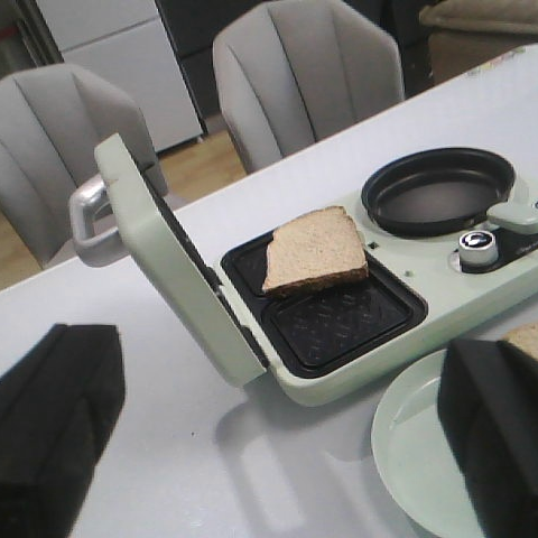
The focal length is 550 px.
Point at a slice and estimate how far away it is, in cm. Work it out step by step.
Location: (316, 252)
Endpoints: (267, 261), (360, 239)
Size in pixels = √((360 − 267)² + (261 − 239)²) = 96 px
Actual size ≈ 10.0 cm
Distance from the camera = focal length × actual size ÷ size in pixels = 550 × 10.0 ÷ 96 = 57.3 cm
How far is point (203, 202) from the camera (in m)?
0.92
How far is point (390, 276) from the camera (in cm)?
52.5
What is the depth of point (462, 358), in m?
0.10
